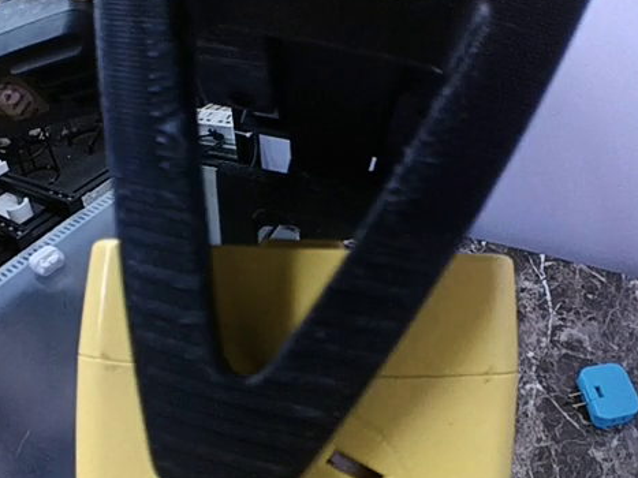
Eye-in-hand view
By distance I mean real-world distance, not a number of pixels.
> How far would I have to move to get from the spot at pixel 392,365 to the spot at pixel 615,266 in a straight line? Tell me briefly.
Somewhere around 0.680 metres.
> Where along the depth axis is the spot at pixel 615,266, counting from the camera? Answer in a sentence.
It's about 0.592 metres away.
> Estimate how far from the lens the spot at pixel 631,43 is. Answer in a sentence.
It's about 0.440 metres away.
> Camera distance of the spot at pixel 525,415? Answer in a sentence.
It's 0.392 metres away.
